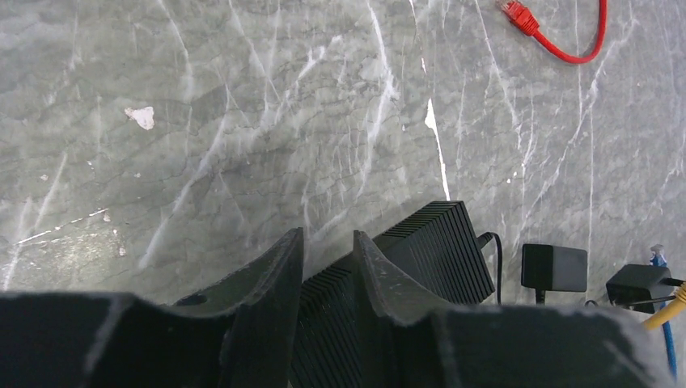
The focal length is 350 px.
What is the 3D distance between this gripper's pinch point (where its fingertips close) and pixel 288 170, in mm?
59

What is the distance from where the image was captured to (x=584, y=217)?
1.091 feet

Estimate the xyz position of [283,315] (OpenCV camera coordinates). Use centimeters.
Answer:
(-1.7, 3.4, 9.9)

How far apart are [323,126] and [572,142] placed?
10.38 inches

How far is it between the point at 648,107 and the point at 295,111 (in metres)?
0.454

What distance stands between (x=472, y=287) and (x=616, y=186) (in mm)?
267

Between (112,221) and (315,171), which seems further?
(315,171)

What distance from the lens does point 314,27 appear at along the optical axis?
0.207m

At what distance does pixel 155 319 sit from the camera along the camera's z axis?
3.9 centimetres

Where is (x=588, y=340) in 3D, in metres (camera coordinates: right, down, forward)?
(0.023, 0.013, 0.032)

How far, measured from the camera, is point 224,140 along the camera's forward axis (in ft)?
0.584

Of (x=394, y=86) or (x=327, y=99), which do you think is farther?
(x=394, y=86)

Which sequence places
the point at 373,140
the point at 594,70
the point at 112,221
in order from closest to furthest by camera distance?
the point at 112,221
the point at 373,140
the point at 594,70

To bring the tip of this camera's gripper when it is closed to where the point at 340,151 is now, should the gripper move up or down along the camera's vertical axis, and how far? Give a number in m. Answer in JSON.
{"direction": "up", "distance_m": 0.044}

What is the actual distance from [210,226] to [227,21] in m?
0.108

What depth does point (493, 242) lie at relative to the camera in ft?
0.881

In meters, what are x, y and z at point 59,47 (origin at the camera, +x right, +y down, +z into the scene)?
(-0.121, -0.064, 0.148)

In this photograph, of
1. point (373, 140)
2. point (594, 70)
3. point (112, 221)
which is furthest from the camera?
point (594, 70)

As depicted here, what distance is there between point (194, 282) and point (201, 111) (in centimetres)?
8.4

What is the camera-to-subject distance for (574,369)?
30mm

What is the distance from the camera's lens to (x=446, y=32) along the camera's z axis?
10.22 inches

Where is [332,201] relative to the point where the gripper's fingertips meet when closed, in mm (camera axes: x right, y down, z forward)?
(0, -14, 55)

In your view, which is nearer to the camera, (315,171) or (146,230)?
(146,230)

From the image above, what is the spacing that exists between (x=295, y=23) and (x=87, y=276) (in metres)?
0.166

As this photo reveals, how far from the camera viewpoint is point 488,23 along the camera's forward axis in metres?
0.283

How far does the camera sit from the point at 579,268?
27.7 cm

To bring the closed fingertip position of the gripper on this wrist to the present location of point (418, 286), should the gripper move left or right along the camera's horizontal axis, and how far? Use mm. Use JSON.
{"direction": "right", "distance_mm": 25}
